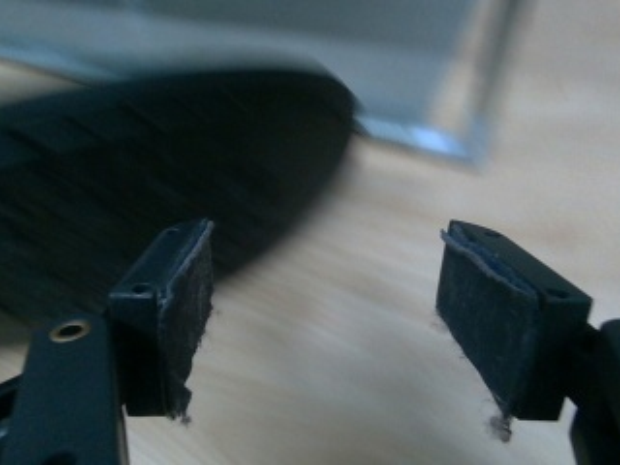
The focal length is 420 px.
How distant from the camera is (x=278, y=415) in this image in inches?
6.11

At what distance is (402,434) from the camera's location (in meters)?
0.149

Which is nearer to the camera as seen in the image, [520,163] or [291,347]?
[291,347]

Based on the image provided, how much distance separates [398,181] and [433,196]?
1.9 cm

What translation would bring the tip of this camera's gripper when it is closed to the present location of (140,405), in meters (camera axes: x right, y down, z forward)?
(-0.030, 0.023, -0.044)

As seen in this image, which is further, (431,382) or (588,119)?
(588,119)

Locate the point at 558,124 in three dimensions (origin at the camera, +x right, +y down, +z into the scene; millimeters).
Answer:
(131, -57, 229)

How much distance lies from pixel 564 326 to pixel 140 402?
7.2 centimetres

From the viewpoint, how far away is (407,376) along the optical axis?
0.526 feet

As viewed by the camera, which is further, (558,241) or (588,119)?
(588,119)

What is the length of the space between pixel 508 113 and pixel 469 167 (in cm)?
4.9

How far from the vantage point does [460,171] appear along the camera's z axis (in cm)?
21.5

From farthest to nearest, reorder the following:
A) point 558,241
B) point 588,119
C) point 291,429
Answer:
point 588,119
point 558,241
point 291,429

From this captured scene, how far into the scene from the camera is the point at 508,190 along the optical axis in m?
0.207

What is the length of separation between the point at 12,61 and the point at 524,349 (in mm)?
383

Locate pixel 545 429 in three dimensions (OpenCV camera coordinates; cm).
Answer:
(8.0, 6.7, 14.8)

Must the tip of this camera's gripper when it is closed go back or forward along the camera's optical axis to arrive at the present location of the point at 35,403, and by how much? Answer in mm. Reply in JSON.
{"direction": "back", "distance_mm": 63}

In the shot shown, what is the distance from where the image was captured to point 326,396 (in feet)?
0.518

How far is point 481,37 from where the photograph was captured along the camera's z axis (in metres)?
0.278

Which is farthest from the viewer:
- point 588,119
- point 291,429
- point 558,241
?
point 588,119

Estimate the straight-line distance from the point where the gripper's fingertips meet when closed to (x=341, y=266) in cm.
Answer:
7.8

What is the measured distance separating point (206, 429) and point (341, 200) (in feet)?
0.388

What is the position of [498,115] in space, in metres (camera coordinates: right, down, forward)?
(0.103, -0.064, 0.236)

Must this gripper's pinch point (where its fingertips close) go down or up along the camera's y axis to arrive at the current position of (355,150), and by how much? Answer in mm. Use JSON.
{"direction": "up", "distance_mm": 51}

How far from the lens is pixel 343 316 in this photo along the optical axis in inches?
6.91

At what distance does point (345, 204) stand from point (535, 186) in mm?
90

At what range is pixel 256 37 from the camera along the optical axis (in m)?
0.300
